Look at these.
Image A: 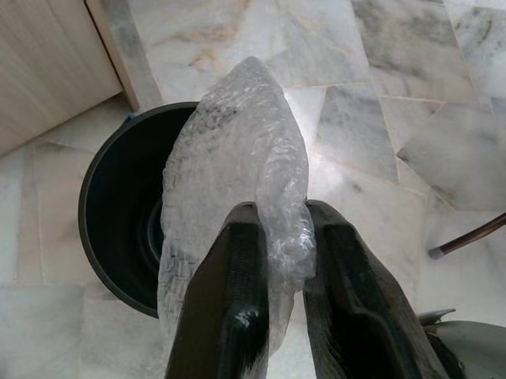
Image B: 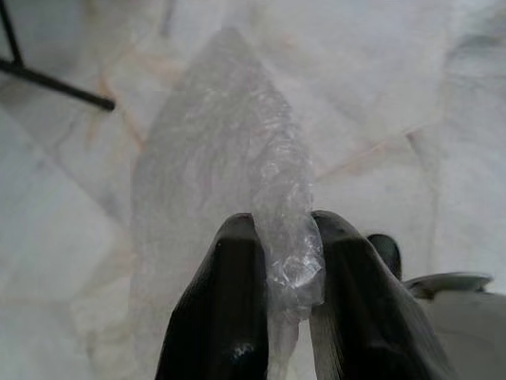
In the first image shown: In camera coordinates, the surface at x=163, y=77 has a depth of 75 cm.
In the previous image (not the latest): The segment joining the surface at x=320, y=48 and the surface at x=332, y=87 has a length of 11 cm.
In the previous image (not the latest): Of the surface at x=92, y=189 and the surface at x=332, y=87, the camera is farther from the surface at x=332, y=87.
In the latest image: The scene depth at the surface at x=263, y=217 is 8 cm.
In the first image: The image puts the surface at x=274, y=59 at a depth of 81 cm.
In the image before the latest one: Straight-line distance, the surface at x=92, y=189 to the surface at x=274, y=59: 57 cm.
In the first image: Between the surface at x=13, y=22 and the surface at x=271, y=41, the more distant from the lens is the surface at x=271, y=41.
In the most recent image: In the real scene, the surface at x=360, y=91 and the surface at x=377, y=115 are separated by 5 cm, point to point.
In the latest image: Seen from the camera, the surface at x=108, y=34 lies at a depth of 84 cm.
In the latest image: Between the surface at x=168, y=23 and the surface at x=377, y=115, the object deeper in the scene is the surface at x=168, y=23.
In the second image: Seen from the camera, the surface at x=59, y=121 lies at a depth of 83 cm.
